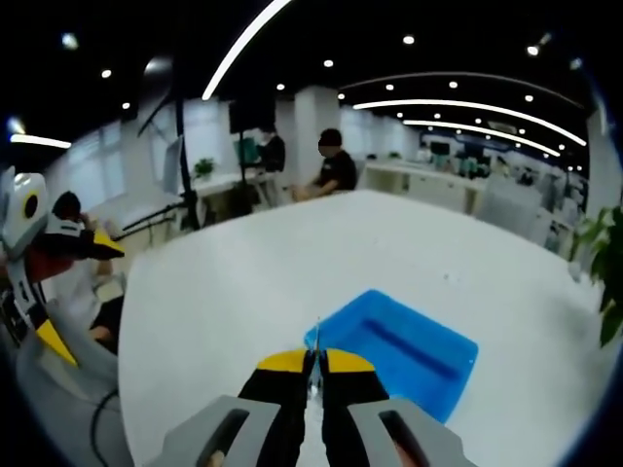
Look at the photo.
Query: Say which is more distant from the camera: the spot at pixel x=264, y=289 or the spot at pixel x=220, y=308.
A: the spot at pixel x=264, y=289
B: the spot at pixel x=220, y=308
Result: A
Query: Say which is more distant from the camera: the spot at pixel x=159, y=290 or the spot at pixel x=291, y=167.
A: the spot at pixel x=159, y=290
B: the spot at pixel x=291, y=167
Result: B
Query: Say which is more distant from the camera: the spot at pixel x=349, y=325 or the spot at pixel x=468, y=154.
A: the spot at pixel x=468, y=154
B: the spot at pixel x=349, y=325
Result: A
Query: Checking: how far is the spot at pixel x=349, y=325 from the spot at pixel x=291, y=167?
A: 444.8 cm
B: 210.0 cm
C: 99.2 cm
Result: A
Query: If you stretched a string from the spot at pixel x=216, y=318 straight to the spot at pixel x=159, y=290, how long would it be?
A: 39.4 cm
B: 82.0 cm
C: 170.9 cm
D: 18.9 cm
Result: D
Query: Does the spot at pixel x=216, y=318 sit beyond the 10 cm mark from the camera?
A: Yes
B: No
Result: A
